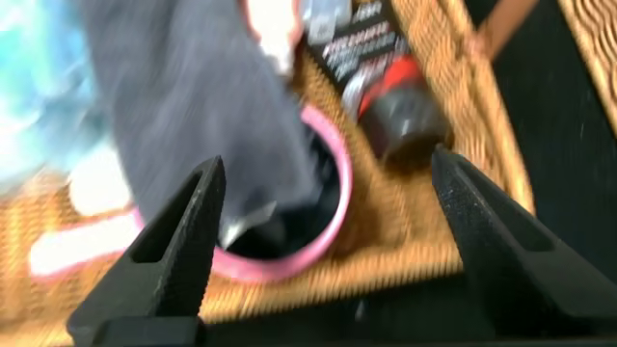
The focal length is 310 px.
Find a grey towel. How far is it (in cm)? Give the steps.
Position in the image: (193, 96)
Endpoints: (112, 123), (278, 78)
Size in pixels = √((278 - 112)² + (123 - 78)²) = 172 px
Real size ≈ 8.2 cm
Depth = focal length · real size / size in pixels = 310 · 8.2 / 172 = 14.8 cm
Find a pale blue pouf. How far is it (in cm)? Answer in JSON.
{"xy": [34, 87], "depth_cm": 14.2}
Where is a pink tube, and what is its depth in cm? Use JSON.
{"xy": [82, 251], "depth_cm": 15.4}
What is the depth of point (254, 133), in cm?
15.0
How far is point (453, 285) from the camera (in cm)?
19.6
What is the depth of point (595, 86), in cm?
21.2
